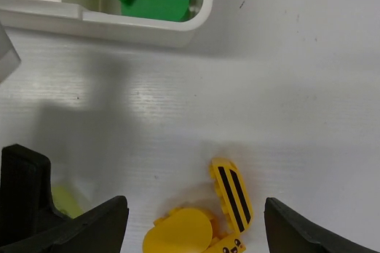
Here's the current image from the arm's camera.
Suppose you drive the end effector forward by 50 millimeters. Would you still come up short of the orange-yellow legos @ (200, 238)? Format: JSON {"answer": false}
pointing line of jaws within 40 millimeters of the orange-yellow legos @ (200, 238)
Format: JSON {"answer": false}
